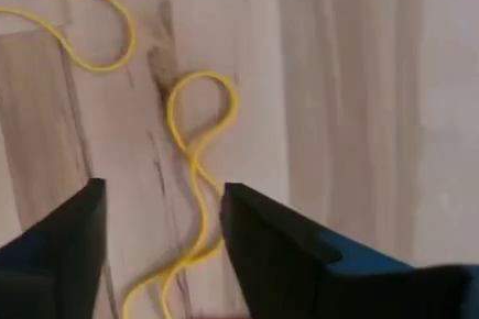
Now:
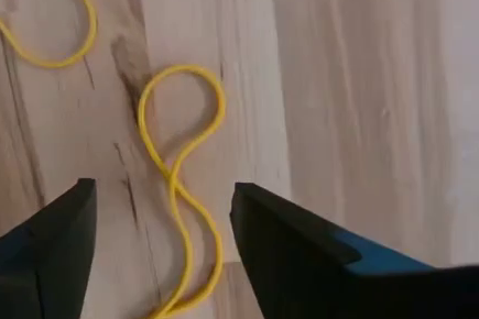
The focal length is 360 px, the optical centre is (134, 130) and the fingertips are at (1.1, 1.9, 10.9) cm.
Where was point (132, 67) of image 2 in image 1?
[164, 72]
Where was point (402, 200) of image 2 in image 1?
[377, 184]
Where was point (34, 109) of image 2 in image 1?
[85, 104]
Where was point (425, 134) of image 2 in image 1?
[400, 131]
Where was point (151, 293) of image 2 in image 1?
[173, 247]
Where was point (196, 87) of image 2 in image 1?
[215, 89]
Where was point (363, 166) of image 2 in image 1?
[348, 155]
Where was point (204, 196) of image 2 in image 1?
[217, 175]
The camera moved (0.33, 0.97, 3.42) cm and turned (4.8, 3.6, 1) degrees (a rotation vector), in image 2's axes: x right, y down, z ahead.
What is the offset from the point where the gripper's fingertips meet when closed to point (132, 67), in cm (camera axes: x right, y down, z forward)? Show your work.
In image 1: (164, 72)
Lens distortion: small
Without the rotation = (164, 72) rotated by (-4.8, -3.6, -1) degrees = (140, 102)
Shift in y = 102 - 67 = 35 px
Pixels from centre = 102 - 130 = -28 px
Depth = (focal length * move down - pixels from centre * move ahead) / shift = (360 * 0.97 - (-28) * 3.42) / 35 = (349.2 - (-95.76)) / 35 = 444.96 / 35 = 12.7 cm
Right of the camera = (x - centre x) * depth / focal length = (132 - 134) * 12.7 / 360 = -0.1 cm
Down from the camera = (y - centre y) * depth / focal length = (67 - 130) * 12.7 / 360 = -2.2 cm
Offset = (right, down, depth) - fingertips = (-0.1, -2.2, 12.7) - (1.1, 1.9, 10.9) = (-1.2, -4.1, 1.8) cm
Would the fingertips close on that exact spot? no
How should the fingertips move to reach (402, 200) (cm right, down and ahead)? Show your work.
In image 1: (377, 184)
Lens distortion: small
Without the rotation = (377, 184) rotated by (-4.8, -3.6, -1) degrees = (350, 209)
Shift in x = 350 - 402 = -52 px
Pixels from centre = 350 - 134 = 216 px
Depth = (focal length * move right - pixels from centre * move ahead) / shift = (360 * 0.33 - 216 * 3.42) / (-52) = (118.8 - 738.72) / (-52) = -619.92 / (-52) = 11.9 cm
Right of the camera: about 9.0 cm
Down from the camera: about 2.4 cm
Offset = (right, down, depth) - fingertips = (9.0, 2.4, 11.9) - (1.1, 1.9, 10.9) = (7.9, 0.5, 1.0) cm
Would the fingertips close on that exact spot? no
